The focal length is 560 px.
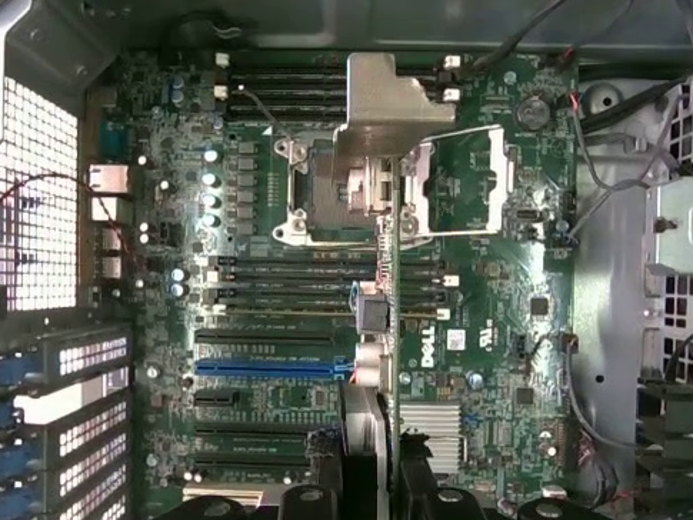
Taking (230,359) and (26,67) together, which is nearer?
(26,67)

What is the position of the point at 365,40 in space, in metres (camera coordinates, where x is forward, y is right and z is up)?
(0.361, 0.012, 0.138)

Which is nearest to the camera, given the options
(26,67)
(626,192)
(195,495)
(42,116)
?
(26,67)

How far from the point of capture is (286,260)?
362 millimetres

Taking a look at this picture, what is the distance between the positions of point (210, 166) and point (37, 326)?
0.476 ft

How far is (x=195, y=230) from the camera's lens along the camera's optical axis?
1.201 feet

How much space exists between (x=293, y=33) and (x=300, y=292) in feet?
0.534

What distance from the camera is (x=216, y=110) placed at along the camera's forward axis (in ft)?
1.194

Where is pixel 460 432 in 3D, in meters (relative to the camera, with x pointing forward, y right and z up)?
(0.358, 0.074, -0.111)

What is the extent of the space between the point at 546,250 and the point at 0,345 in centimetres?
31.0

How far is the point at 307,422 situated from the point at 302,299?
0.263ft

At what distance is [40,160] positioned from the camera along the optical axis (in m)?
0.292

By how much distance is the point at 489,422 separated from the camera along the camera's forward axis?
0.359m

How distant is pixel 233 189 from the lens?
366 mm

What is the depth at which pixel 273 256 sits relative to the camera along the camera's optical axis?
0.362 meters

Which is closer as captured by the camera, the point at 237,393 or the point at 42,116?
the point at 42,116

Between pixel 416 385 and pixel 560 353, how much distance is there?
0.095 metres

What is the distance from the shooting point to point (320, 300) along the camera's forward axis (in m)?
0.361

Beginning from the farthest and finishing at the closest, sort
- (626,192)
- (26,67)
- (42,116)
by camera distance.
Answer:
1. (626,192)
2. (42,116)
3. (26,67)

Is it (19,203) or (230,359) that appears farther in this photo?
(230,359)

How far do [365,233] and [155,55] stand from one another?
0.180m

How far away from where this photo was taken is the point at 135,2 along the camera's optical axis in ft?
1.017

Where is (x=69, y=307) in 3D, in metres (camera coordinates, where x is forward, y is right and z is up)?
(0.318, -0.160, -0.028)
